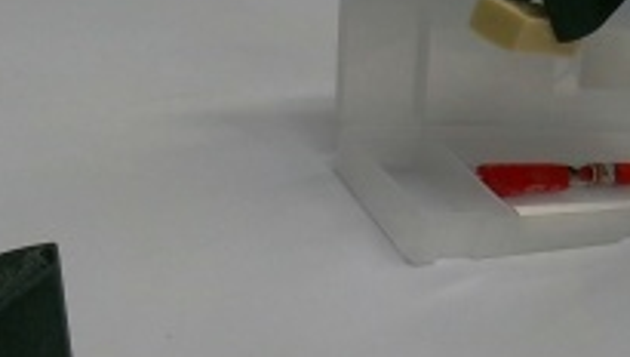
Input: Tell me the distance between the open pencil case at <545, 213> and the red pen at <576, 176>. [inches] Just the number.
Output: 2.7
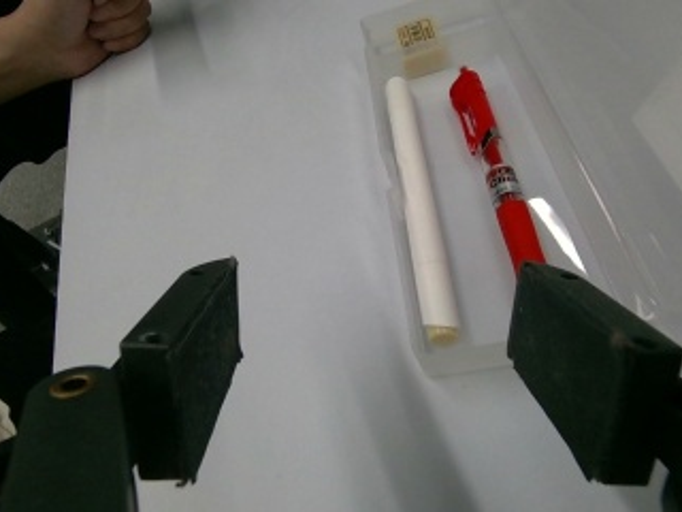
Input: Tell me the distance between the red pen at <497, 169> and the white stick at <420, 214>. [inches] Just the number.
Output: 1.4
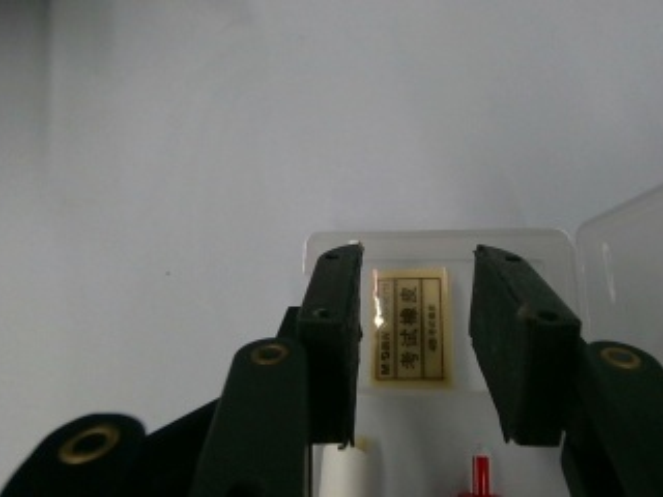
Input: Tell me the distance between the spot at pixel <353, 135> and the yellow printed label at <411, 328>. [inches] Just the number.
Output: 3.0
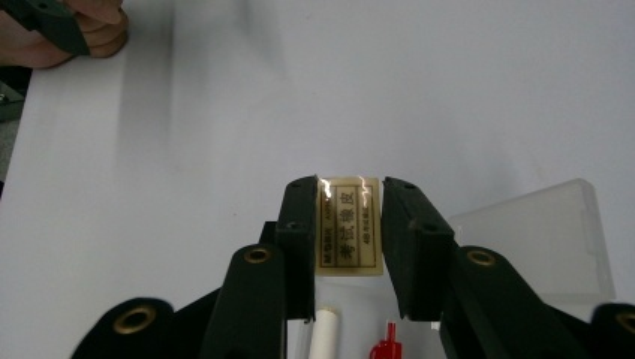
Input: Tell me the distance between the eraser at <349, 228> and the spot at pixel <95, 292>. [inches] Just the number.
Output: 7.4
